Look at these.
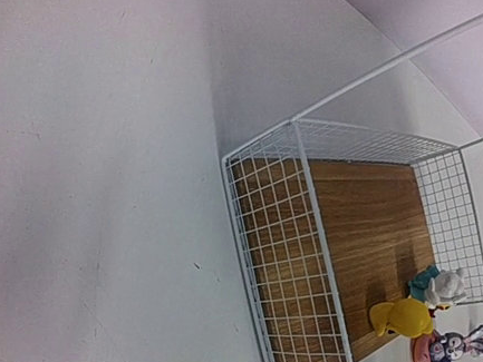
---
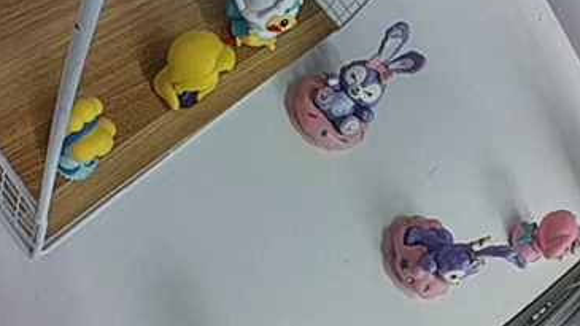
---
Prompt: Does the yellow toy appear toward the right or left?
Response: left

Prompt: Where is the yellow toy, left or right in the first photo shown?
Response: right

